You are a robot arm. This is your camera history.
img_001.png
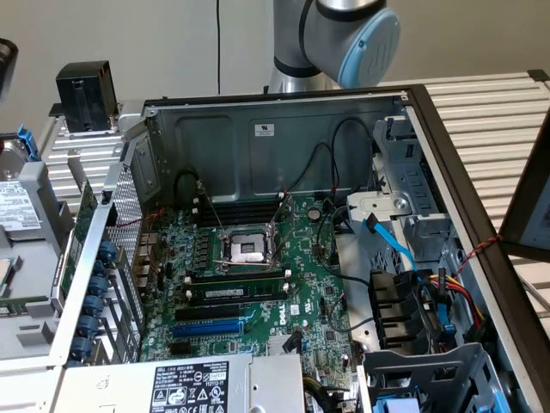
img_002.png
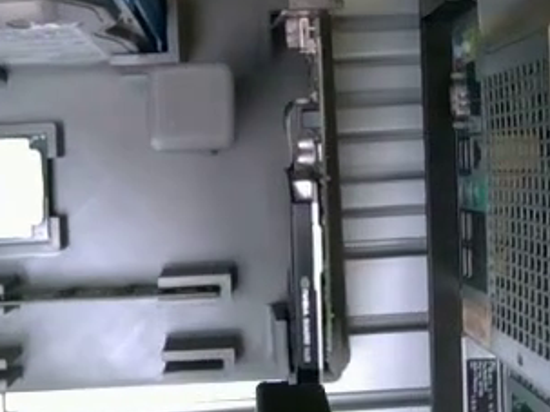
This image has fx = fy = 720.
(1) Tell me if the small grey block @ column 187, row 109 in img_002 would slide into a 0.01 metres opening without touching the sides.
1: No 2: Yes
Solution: 1
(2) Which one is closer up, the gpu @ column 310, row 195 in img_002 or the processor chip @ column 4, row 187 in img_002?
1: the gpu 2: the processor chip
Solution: 1
